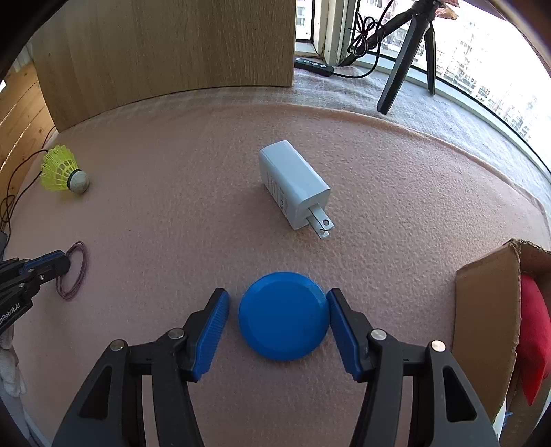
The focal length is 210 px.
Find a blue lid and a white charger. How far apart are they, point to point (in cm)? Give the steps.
Blue lid: pixel (284, 311), depth ≈ 10.6 cm
White charger: pixel (299, 191), depth ≈ 10.9 cm
Difference in the image plane ≈ 6.3 cm
Depth difference = 10.9 − 10.6 = 0.3 cm
Total distance = √(difference in the image plane² + depth difference²) = √(6.3² + 0.3²) = 6.3 cm
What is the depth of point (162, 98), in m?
0.219
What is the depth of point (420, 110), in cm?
20.6
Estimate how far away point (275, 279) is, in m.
0.112
